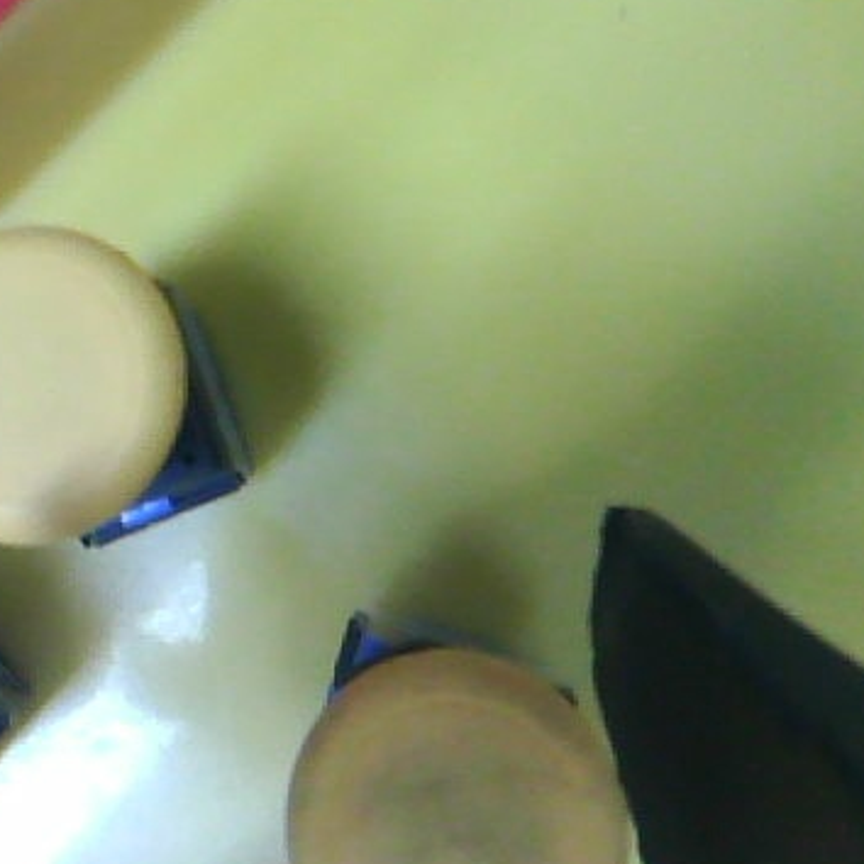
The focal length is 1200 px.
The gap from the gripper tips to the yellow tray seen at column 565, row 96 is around 5 inches.
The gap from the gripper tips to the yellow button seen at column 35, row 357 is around 2 inches.
